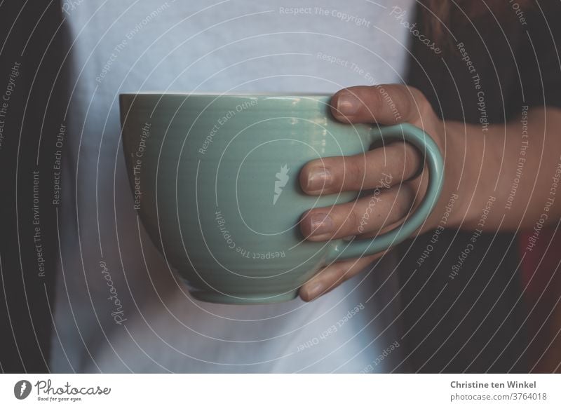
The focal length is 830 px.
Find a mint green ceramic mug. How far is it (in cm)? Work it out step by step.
Location: (246, 188)
Endpoints: (128, 174), (431, 207)
Size in the image = sqrt((431 - 128)^2 + (207 - 174)^2) = 305 px
Physical size: about 15.0 cm
Depth = focal length * physical size / size in the image = 830 * 15.0 / 305 = 40.8 cm
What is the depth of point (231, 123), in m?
0.388
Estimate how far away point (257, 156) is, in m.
0.394
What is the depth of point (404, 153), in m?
0.442
